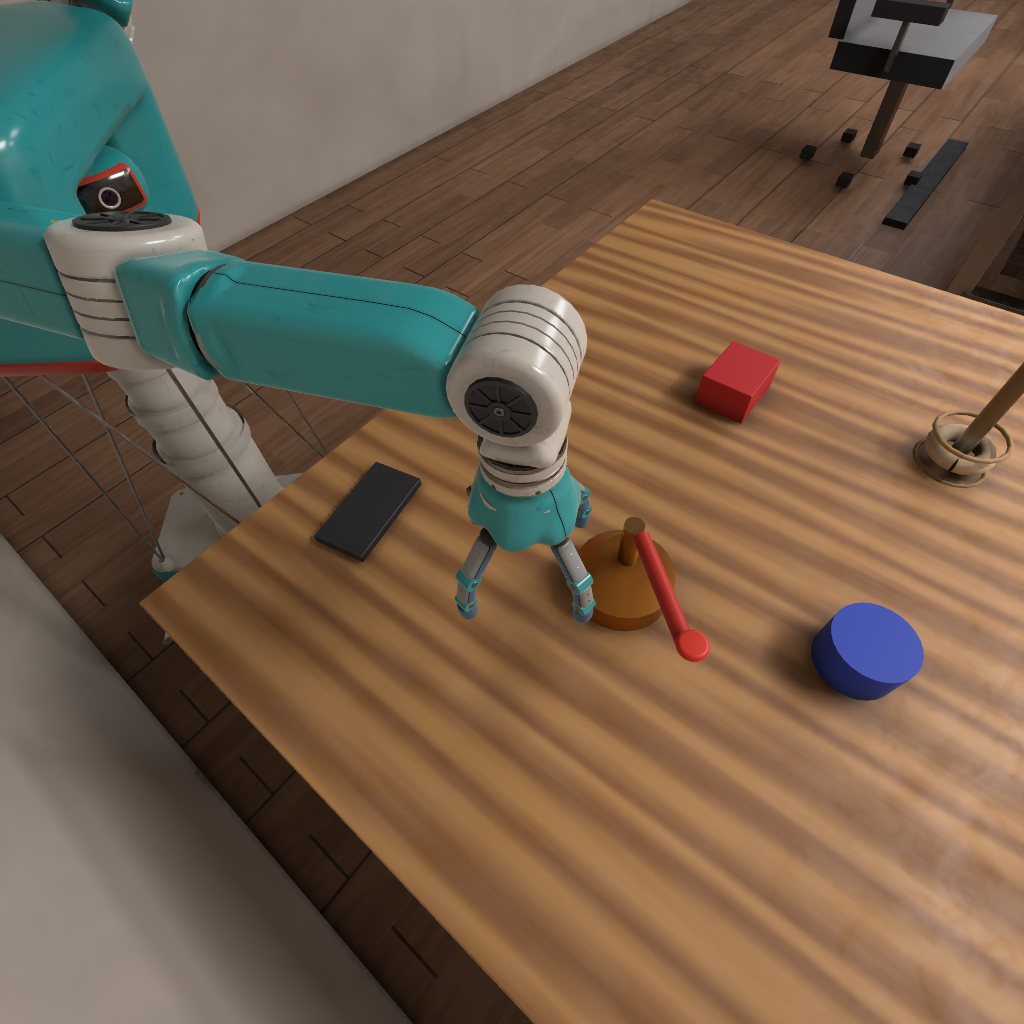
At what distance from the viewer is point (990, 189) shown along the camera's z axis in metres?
2.528

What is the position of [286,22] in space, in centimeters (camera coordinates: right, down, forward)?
(-89.3, -193.9, 226.1)

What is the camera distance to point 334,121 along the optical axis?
102.83 inches

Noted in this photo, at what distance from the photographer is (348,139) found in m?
2.708

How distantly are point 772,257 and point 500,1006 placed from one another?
4.558ft

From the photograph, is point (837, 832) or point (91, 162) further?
point (91, 162)

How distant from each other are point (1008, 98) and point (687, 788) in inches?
171.49

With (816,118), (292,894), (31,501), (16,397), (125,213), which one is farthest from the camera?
(816,118)

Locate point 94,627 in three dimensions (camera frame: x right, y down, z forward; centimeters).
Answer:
(-106.6, 29.5, 145.7)

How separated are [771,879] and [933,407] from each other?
0.644 metres

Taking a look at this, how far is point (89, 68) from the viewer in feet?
2.187

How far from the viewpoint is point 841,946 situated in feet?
1.458

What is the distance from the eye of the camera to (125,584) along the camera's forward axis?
1528mm

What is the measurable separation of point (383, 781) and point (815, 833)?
382mm

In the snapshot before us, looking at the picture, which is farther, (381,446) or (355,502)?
(381,446)

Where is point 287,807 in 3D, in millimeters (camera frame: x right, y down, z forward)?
(-469, 618, 1193)

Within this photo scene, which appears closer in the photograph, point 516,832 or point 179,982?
point 516,832

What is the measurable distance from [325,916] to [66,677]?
0.652 m

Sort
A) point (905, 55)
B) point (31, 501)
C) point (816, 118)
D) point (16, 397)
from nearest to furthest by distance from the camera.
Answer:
point (31, 501)
point (16, 397)
point (905, 55)
point (816, 118)

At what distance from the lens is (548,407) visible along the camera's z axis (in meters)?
0.298

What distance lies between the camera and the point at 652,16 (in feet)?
13.251

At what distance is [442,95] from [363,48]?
1.802ft

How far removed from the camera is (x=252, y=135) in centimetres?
236.9
